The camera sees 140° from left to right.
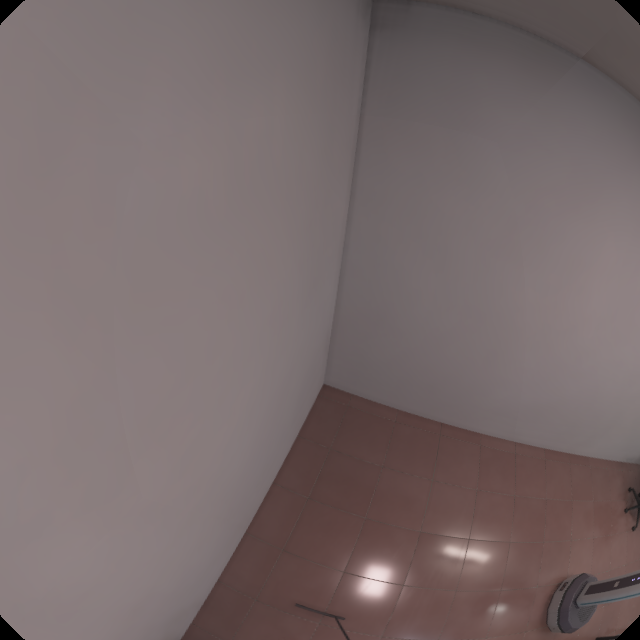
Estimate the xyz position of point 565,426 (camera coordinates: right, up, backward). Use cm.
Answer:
(207.9, -90.2, -139.3)

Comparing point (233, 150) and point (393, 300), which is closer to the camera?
point (233, 150)

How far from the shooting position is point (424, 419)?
6.355 feet

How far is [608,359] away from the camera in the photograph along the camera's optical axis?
0.950 metres

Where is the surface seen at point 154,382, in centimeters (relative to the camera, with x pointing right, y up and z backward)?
(-28.1, -10.6, -37.6)

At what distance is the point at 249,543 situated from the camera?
116.4 centimetres

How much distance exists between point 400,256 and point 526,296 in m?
0.719

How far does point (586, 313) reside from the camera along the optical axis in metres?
0.919

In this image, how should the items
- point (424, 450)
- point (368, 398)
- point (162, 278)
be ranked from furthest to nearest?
point (368, 398) > point (424, 450) > point (162, 278)

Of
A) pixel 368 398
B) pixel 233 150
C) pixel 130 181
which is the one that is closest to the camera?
pixel 130 181

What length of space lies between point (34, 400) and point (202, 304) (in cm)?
33.5

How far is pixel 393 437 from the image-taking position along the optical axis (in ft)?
5.954

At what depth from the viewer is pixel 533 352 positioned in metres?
1.214

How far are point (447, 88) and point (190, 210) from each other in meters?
1.096

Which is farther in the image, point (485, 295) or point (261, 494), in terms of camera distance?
point (261, 494)

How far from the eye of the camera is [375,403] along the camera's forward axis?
204.3cm

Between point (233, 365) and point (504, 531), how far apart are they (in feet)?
7.293

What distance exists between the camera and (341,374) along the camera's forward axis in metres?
1.995

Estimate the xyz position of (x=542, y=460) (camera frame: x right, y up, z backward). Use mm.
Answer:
(2044, -1290, -1543)

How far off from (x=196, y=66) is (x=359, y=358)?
1.771 m

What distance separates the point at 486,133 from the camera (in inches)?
28.67

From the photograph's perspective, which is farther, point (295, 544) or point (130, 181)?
point (295, 544)

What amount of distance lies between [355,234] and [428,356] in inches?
34.89
